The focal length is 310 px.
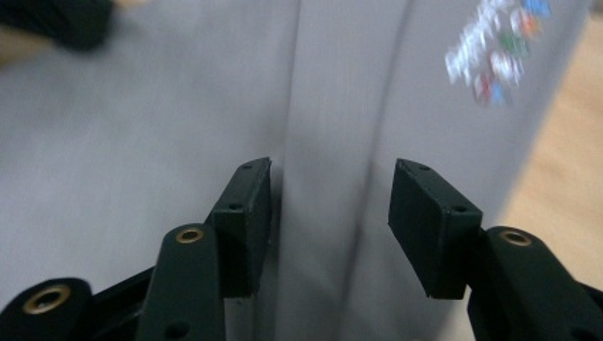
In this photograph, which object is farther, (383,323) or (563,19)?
(563,19)

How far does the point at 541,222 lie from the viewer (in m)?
0.130

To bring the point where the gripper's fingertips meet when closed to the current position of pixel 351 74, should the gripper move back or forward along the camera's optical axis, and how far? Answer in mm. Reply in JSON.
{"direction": "forward", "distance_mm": 41}

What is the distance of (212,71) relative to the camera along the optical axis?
0.145m

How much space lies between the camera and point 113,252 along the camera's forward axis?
9.3 centimetres

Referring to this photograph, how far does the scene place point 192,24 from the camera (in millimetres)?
161

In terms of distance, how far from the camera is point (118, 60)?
0.471ft

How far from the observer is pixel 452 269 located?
0.236 feet

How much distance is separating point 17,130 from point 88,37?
57 mm

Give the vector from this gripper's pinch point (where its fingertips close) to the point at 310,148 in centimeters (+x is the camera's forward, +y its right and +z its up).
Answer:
(1.1, -0.5, 1.5)

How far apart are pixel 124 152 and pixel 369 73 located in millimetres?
116

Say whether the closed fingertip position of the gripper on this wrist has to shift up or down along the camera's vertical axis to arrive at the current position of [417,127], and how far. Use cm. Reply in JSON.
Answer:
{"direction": "up", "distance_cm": 2.6}

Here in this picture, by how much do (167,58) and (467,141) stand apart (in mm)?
145

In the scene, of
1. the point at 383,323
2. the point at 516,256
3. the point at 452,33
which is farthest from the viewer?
the point at 452,33

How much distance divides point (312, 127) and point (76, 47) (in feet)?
0.394

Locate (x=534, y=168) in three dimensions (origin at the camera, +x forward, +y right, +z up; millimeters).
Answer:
(143, 109, 1)

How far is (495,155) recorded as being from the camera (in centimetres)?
13.7

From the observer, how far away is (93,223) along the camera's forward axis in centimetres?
9.6

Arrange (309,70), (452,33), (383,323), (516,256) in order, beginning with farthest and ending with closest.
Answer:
(452,33) > (309,70) > (383,323) > (516,256)

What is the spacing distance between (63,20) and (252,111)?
9.9 centimetres

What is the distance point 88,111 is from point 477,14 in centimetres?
21.8

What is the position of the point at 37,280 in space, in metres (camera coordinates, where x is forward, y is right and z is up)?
(0.088, -0.075, -0.032)

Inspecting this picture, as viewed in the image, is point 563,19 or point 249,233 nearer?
point 249,233

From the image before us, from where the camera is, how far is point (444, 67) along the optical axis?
0.167 meters

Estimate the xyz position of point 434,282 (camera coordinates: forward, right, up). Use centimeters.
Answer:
(7.4, 3.2, -2.7)

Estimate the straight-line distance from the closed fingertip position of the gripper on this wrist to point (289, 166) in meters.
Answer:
0.016

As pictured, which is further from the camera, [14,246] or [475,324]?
[14,246]
